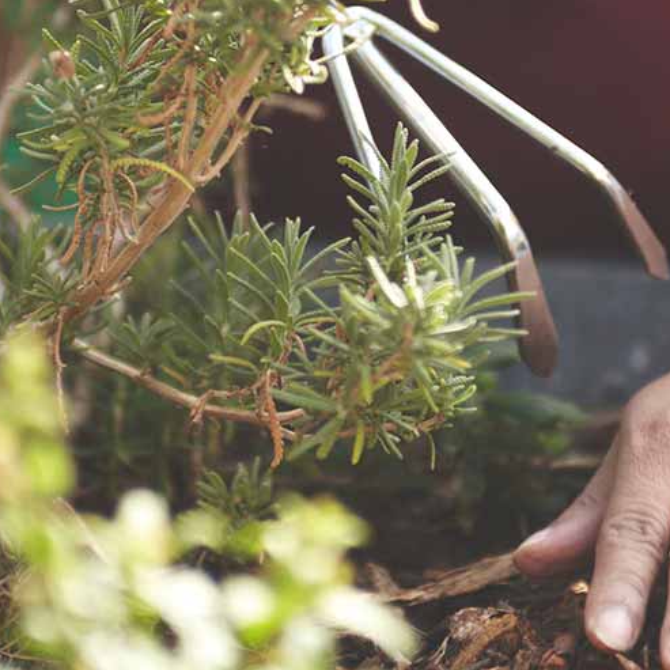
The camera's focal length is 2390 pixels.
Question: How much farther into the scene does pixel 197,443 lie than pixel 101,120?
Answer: 19.8 cm.

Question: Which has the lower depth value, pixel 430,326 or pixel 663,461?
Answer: Pixel 430,326.

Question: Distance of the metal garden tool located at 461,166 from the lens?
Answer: 82.2 cm.

